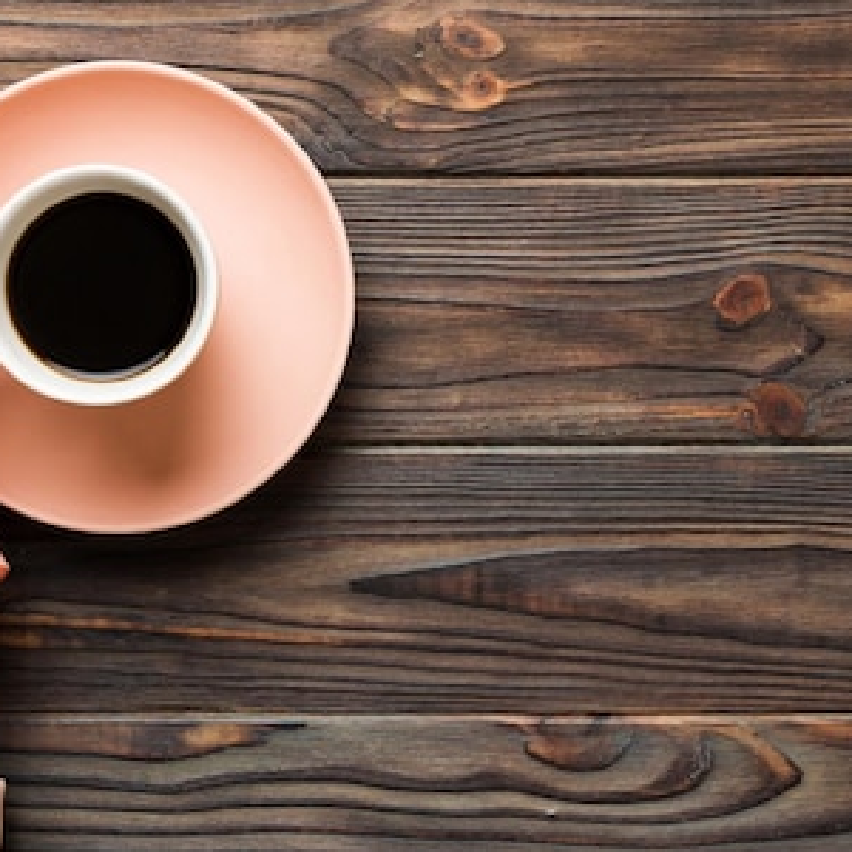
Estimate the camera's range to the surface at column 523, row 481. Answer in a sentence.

Looking through the camera, the surface at column 523, row 481 is about 0.840 m away.

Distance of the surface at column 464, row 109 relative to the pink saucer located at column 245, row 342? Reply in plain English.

Straight-line distance, the pink saucer located at column 245, row 342 to the surface at column 464, row 109: 0.111 m.

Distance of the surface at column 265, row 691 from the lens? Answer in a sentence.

The estimated depth of the surface at column 265, row 691 from the camera is 0.841 m.

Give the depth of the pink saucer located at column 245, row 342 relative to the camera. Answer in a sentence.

The estimated depth of the pink saucer located at column 245, row 342 from the camera is 0.803 m.

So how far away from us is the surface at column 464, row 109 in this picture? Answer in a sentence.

In this image, the depth of the surface at column 464, row 109 is roughly 0.839 m.

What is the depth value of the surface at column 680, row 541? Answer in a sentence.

The distance from the camera to the surface at column 680, row 541 is 0.841 m.

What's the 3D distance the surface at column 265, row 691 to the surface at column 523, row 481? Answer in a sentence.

As the crow flies, the surface at column 265, row 691 to the surface at column 523, row 481 is 0.111 m.

